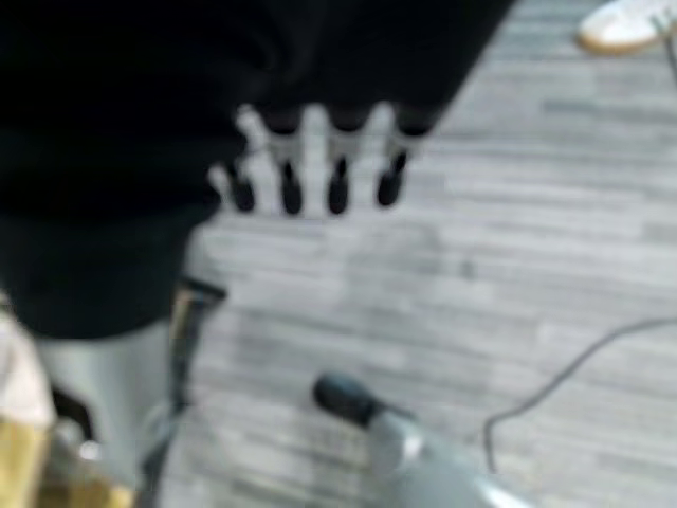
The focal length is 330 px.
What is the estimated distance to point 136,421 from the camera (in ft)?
0.747

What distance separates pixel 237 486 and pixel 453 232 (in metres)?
0.600

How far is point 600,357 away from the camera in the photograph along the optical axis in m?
0.529

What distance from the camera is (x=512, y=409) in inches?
21.11

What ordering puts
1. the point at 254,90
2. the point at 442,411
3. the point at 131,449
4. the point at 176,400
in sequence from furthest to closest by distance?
the point at 176,400 → the point at 442,411 → the point at 131,449 → the point at 254,90

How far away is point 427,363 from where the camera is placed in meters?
0.579

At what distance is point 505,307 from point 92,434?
23.06 inches

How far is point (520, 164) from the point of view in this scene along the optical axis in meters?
0.624

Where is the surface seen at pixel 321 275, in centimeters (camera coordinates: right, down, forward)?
(-0.3, 1.1, 65.8)

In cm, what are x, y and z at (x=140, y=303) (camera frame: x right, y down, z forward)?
(-9.0, 1.7, 16.6)

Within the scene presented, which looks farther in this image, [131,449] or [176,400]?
[176,400]

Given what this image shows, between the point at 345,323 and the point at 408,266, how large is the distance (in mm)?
160

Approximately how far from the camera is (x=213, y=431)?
622 mm

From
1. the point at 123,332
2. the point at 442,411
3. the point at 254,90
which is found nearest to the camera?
the point at 254,90

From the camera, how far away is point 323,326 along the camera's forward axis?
63.3 cm

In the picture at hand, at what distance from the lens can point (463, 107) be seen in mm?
675

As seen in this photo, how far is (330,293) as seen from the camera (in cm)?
64.6

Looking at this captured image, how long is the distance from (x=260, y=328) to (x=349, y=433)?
249mm

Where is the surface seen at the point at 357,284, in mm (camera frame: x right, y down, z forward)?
(66, 27, 640)

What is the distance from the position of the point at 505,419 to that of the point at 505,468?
70mm

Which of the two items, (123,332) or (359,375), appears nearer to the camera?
(123,332)

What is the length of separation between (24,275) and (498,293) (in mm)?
618

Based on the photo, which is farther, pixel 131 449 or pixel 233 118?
pixel 131 449
